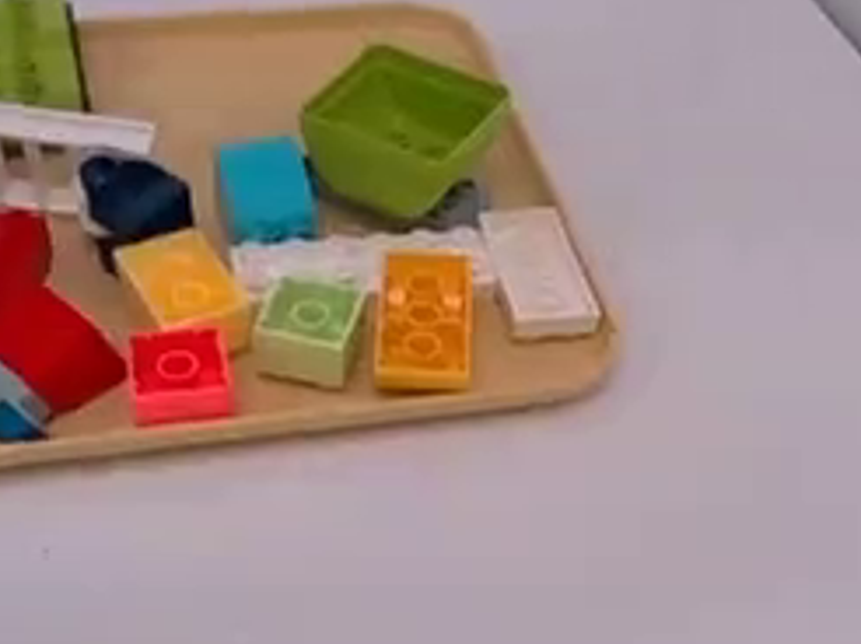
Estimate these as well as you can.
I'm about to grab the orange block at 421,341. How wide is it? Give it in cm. 3.2
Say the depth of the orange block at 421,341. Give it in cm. 47.4
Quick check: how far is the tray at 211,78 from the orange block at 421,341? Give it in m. 0.214
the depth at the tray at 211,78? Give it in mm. 613
